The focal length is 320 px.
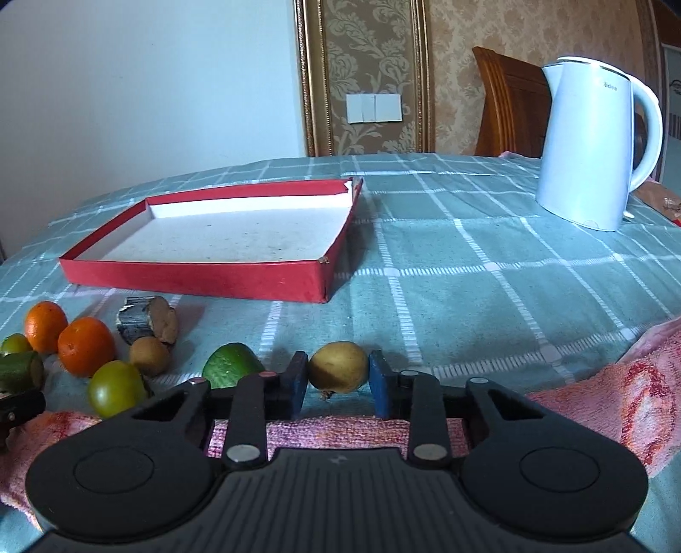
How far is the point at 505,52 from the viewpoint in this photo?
0.848 meters

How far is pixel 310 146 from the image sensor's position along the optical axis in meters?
0.822

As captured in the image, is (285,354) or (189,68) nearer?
(285,354)

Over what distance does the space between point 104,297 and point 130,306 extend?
0.362 feet

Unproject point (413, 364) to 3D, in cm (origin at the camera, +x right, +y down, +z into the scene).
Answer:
(4.2, 4.5, 17.0)

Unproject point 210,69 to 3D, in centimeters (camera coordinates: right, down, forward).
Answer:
(-36.0, -61.0, 70.3)

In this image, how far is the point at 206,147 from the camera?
0.822m

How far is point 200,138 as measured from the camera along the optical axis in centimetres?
80.2

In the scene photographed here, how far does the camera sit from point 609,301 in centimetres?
19.6

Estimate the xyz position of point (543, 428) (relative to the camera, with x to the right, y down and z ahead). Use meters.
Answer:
(0.048, 0.033, 0.057)

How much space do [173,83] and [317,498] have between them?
3.291ft

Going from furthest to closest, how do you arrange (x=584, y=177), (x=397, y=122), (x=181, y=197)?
(x=397, y=122)
(x=181, y=197)
(x=584, y=177)

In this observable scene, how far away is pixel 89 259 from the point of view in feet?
0.978

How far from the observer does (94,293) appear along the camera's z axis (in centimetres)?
25.3

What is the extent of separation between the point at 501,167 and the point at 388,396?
24.84 inches

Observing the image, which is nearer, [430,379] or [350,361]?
[430,379]

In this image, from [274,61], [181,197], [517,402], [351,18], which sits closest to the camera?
[517,402]

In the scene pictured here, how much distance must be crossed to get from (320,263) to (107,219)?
1.585 feet

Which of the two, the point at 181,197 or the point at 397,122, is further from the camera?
the point at 397,122

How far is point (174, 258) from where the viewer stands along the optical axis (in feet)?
0.958

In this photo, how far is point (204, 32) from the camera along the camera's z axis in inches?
24.99

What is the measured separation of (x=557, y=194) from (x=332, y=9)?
0.760 m

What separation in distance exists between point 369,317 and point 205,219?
0.271m
